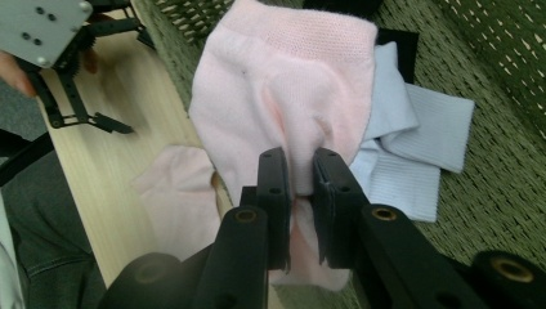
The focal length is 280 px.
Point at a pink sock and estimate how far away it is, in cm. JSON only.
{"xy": [283, 80], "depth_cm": 11.7}
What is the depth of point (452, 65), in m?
0.267
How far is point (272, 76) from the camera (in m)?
0.120
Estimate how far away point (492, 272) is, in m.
0.054
